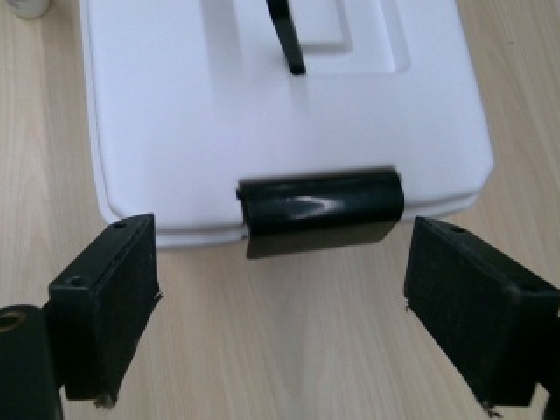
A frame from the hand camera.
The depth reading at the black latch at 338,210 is 15.6 cm.
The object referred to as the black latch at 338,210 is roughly 6.8 cm long.
